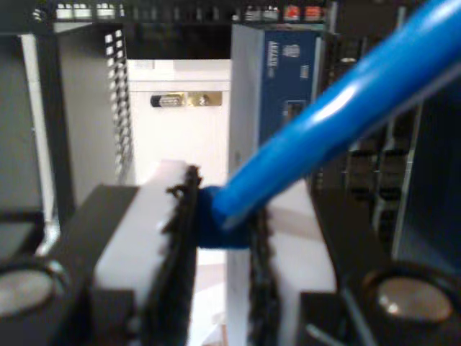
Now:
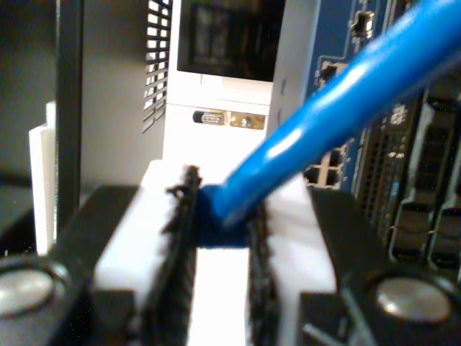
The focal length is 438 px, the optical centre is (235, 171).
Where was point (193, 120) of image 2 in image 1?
[151, 105]
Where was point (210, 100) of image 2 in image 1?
[165, 83]
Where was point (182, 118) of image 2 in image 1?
[140, 105]
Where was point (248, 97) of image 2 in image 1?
[202, 76]
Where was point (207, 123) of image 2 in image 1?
[165, 107]
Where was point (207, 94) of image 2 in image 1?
[161, 78]
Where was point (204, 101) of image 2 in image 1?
[160, 85]
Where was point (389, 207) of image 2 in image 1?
hidden
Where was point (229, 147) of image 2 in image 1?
[191, 127]
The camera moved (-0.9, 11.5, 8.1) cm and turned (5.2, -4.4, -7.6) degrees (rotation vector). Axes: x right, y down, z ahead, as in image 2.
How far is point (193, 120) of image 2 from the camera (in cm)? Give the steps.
In image 1: (151, 105)
Lens distortion: small
Corrected for the turn = (151, 105) rotated by (-5.2, 4.4, 7.6) degrees = (193, 138)
Disparity in y = 138 − 120 = 18 px
Pixels from centre = 138 − 171 = -33 px
Depth = (focal length × move down − pixels from centre × move ahead) ÷ disparity = (438 × 11.5 − (-33) × 8.1) ÷ 18 = (5037 − (-267.3)) ÷ 18 = 5304.3 ÷ 18 = 294.7 cm
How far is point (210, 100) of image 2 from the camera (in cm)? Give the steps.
In image 1: (165, 83)
Lens distortion: small
Corrected for the turn = (165, 83) rotated by (-5.2, 4.4, 7.6) degrees = (209, 118)
Disparity in y = 118 − 100 = 18 px
Pixels from centre = 118 − 171 = -53 px
Depth = (focal length × move down − pixels from centre × move ahead) ÷ disparity = (438 × 11.5 − (-53) × 8.1) ÷ 18 = (5037 − (-429.3)) ÷ 18 = 5466.3 ÷ 18 = 303.7 cm
